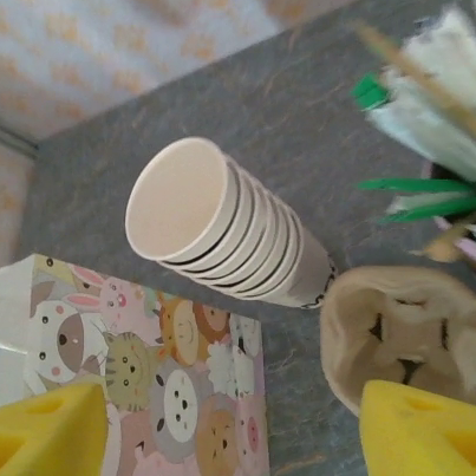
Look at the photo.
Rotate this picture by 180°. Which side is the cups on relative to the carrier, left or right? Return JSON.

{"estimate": "right"}

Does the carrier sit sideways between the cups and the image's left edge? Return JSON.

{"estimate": "no"}

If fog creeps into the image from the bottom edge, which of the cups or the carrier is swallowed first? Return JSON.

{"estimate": "the carrier"}

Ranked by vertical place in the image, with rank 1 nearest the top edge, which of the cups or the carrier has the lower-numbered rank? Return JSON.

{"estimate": "the cups"}

